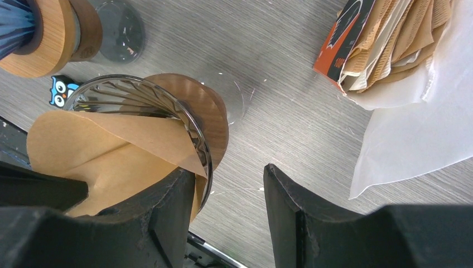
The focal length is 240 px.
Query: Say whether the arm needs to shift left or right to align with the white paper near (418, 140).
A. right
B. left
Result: A
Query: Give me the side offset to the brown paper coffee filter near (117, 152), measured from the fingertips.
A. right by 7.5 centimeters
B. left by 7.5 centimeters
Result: B
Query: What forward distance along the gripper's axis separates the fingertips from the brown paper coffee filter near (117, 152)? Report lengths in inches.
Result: 0.5 inches
